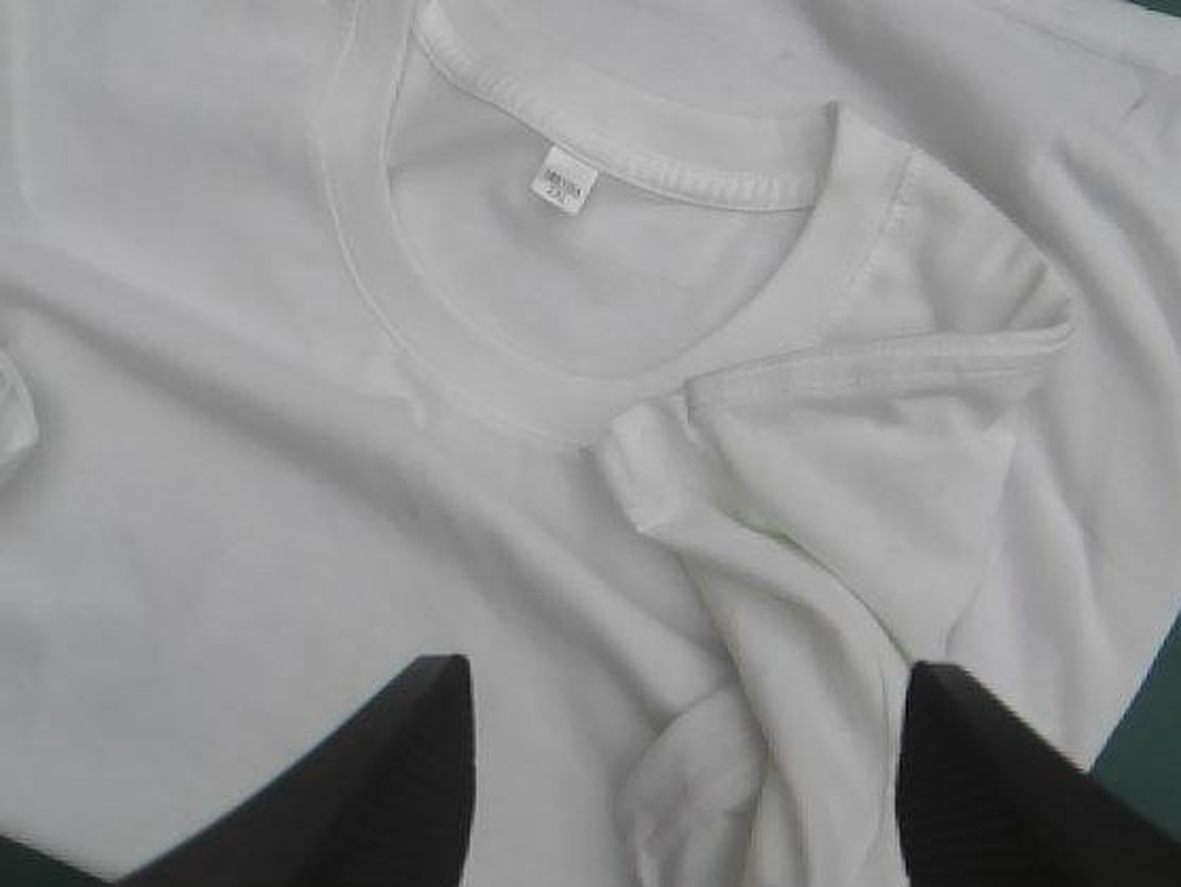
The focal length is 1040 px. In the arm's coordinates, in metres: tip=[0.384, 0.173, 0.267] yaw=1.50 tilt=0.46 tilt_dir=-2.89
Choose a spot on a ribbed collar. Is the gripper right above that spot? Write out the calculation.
Ribbed collar: at (699, 191)
Going straight down, the gripper lands at: (768, 621)
Offset right in the image ≈ -0.024 m
Offset up in the image ≈ 0.124 m
Image right, in the arm's axes = (cos(yaw), sin(yaw)) = (cos(1.50), sin(1.50)) = (0.071, 0.997)
Image up, in the arm's axes = (-sin(yaw), cos(yaw)) = (-0.997, 0.071)
Move = offset right × image right + offset up × image up = -0.024 × (0.071, 0.997) + 0.124 × (-0.997, 0.071) = (-0.125, -0.015) m
New position = tip + move = (0.384, 0.173) + (-0.125, -0.015) = (0.259, 0.158) m
Length of the move = √((-0.125)² + (-0.015)²) = 0.126 m
Lined up (within 0.02 m)? 0.126 ≥ 0.02, so no
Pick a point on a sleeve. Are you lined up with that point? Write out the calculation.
Sleeve: at (847, 382)
Going straight down, the gripper lands at: (768, 621)
Offset right in the image ≈ 0.021 m
Offset up in the image ≈ 0.064 m
Image right, in the arm's axes = (cos(yaw), sin(yaw)) = (cos(1.50), sin(1.50)) = (0.071, 0.997)
Image up, in the arm's axes = (-sin(yaw), cos(yaw)) = (-0.997, 0.071)
Move = offset right × image right + offset up × image up = 0.021 × (0.071, 0.997) + 0.064 × (-0.997, 0.071) = (-0.062, 0.025) m
New position = tip + move = (0.384, 0.173) + (-0.062, 0.025) = (0.322, 0.198) m
Length of the move = √((-0.062)² + 0.025²) = 0.067 m
Lined up (within 0.02 m)? 0.067 ≥ 0.02, so no
